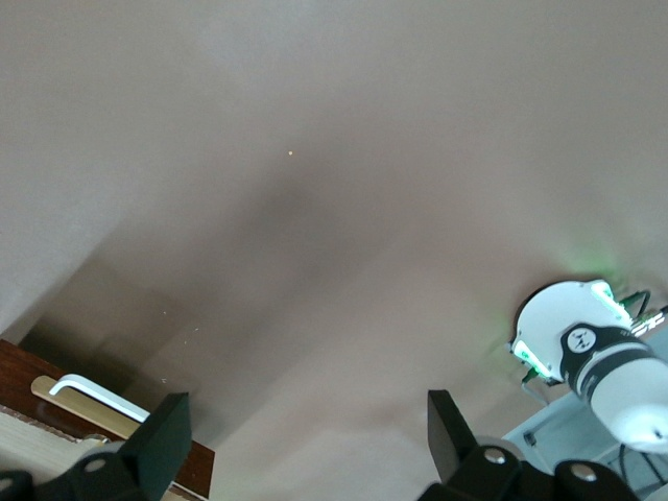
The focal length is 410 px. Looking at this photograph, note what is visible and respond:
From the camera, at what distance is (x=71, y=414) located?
0.474m

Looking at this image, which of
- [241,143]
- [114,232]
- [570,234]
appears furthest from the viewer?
[570,234]

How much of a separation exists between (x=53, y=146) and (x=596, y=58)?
2.255 ft

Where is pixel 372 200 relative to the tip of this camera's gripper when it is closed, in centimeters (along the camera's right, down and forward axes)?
(6.0, -13.1, 40.1)

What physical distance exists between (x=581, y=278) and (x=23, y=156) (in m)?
0.825

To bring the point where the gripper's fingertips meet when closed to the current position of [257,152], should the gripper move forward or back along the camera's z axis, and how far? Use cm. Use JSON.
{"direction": "forward", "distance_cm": 35.6}

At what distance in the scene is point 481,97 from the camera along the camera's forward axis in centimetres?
51.6

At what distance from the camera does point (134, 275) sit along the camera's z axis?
57.8 cm

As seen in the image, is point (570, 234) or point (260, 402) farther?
point (260, 402)

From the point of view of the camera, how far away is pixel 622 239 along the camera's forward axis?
638mm

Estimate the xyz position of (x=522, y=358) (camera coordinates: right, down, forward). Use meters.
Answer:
(0.319, 0.183, 0.691)

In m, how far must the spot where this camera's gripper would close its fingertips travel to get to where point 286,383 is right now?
0.569

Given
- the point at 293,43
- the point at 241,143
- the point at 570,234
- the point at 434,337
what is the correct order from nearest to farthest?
the point at 293,43, the point at 241,143, the point at 570,234, the point at 434,337

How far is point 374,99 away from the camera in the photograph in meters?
0.504

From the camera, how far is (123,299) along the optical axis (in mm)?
594

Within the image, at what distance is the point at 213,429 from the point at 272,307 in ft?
0.953

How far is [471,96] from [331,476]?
2.485ft

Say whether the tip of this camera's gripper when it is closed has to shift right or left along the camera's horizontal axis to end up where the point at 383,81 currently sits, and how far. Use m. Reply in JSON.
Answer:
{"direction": "right", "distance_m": 0.069}

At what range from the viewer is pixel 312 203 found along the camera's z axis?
1.830 feet

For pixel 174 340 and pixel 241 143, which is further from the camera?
pixel 174 340

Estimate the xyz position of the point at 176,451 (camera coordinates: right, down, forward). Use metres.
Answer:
(-0.055, 0.068, 0.138)

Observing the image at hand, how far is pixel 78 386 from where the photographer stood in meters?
0.475

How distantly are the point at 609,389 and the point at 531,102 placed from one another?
383mm

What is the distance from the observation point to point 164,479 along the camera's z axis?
0.127 meters

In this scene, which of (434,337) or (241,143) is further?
(434,337)

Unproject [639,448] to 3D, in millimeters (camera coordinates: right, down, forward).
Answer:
(368, 239, 487)

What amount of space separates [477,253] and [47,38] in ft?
2.007
